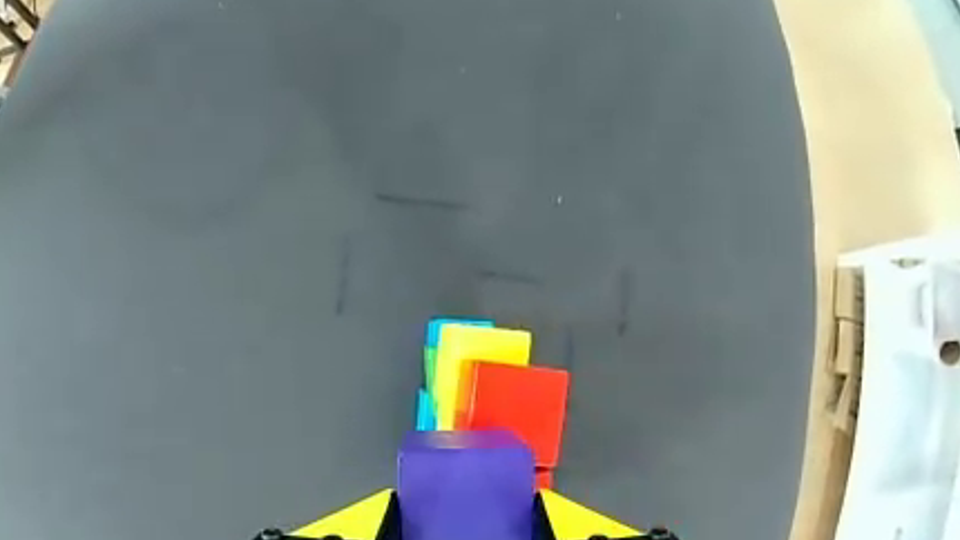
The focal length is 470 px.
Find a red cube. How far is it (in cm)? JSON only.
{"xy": [501, 396], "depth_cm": 13.9}
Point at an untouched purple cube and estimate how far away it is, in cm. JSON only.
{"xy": [465, 480], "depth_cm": 10.8}
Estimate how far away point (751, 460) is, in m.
0.29
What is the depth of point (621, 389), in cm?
27.2
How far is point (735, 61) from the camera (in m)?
0.31
